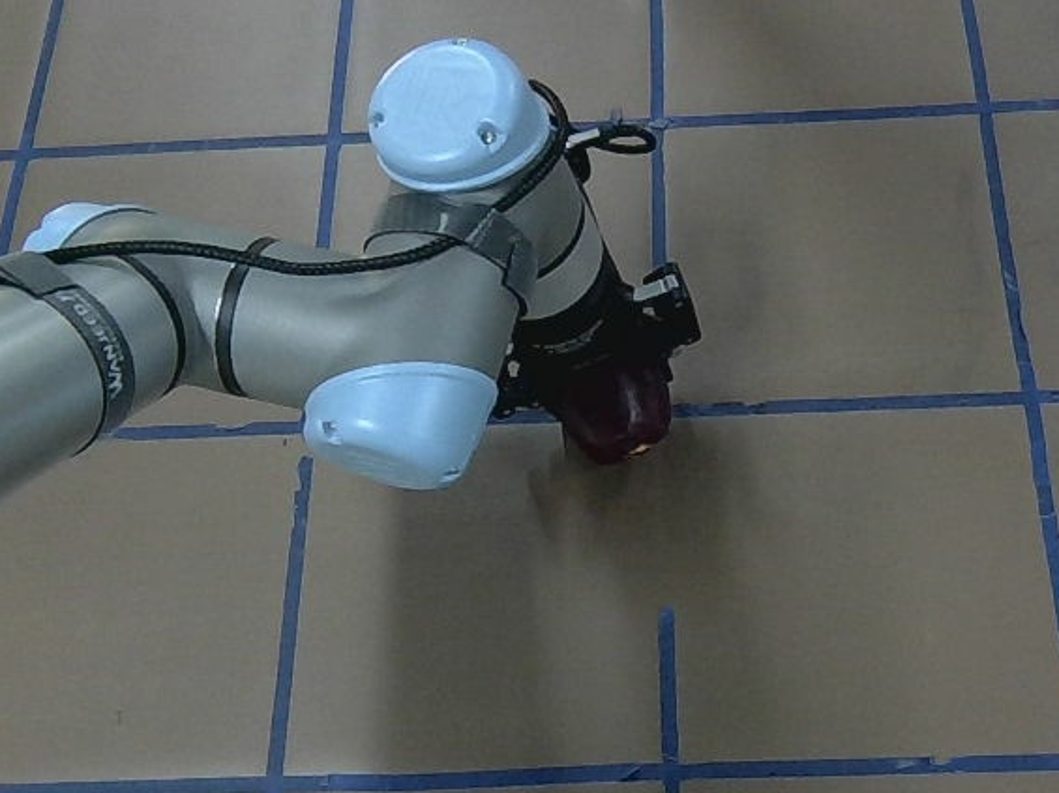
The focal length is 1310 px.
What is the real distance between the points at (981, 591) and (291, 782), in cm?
44.3
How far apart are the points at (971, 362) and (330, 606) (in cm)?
45.4
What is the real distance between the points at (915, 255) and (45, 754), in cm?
65.8
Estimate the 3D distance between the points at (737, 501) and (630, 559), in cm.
8.0
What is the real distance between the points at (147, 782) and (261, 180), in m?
0.444
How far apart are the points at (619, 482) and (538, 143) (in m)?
0.321
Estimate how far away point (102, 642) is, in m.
0.836
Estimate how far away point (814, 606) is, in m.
0.825
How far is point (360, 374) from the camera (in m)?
0.556
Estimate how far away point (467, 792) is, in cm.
78.8
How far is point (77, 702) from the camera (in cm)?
82.5
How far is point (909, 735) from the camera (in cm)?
78.7
